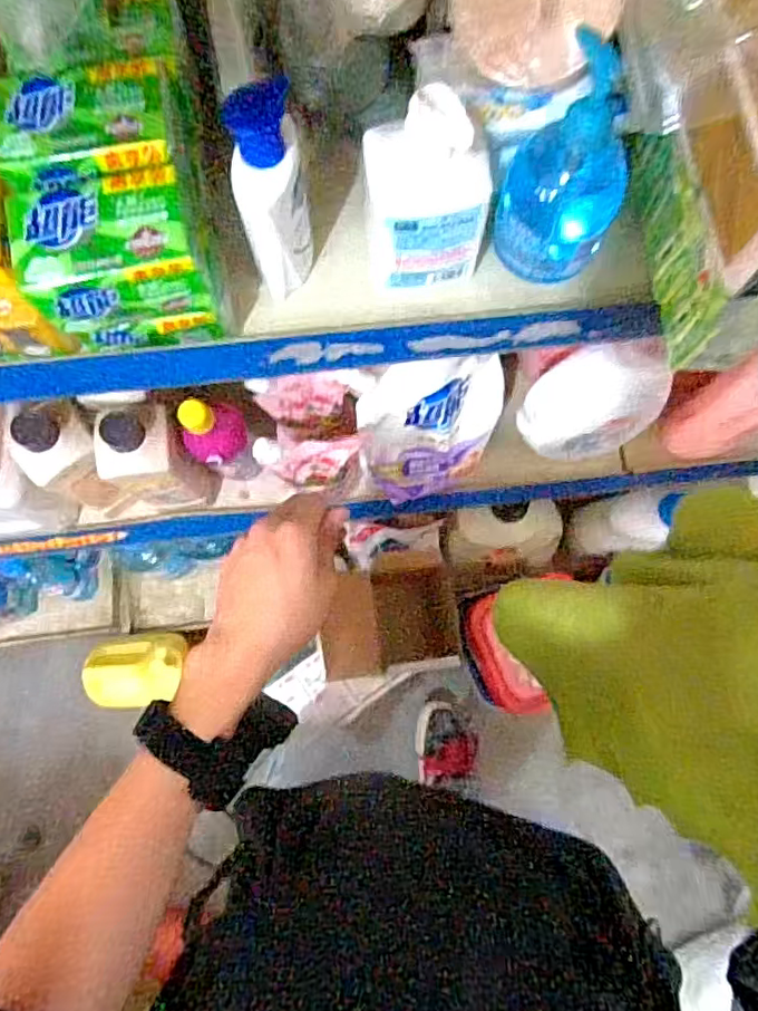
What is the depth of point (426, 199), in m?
0.412
